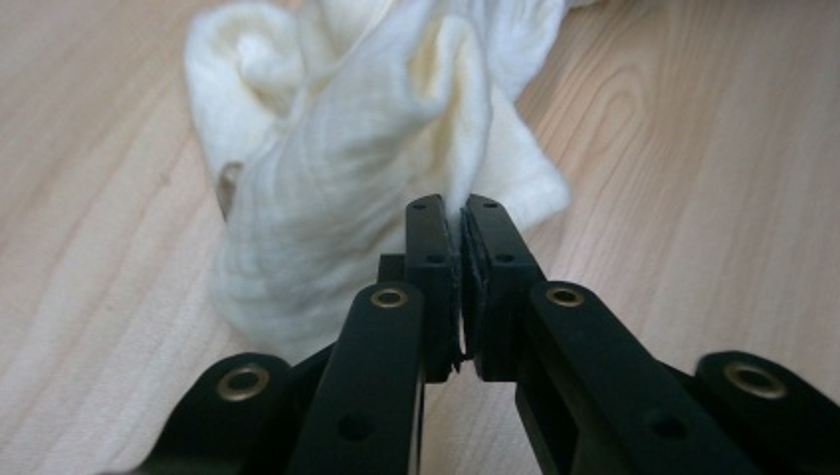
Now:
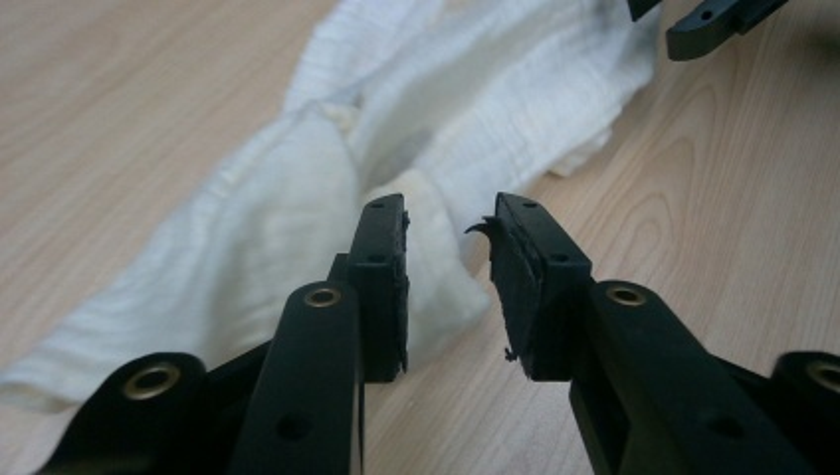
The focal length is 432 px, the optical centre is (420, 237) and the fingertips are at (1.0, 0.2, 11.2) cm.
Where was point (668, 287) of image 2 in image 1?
[644, 160]
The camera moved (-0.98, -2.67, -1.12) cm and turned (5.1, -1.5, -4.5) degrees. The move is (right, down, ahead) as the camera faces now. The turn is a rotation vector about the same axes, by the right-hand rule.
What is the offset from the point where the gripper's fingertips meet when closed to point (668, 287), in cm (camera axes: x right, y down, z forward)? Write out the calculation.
Same point in image 1: (644, 160)
Lens distortion: small
With the camera's turn undone = (644, 160) rotated by (-5.1, 1.5, 4.5) degrees = (660, 217)
Disparity in y = 217 − 287 = -70 px
Pixels from centre = 217 − 237 = -20 px
Depth = (focal length × move down − pixels from centre × move ahead) ÷ disparity = (432 × (-2.67) − (-20) × (-1.12)) ÷ (-70) = (-1153.44 − 22.4) ÷ (-70) = -1175.84 ÷ (-70) = 16.8 cm
Right of the camera = (x − centre x) × depth ÷ focal length = (668 − 420) × 16.8 ÷ 432 = 9.6 cm
Down from the camera = (y − centre y) × depth ÷ focal length = (287 − 237) × 16.8 ÷ 432 = 1.9 cm
Offset = (right, down, depth) − fingertips = (9.6, 1.9, 16.8) − (1.0, 0.2, 11.2) = (8.6, 1.7, 5.6) cm
Between the fingers? no
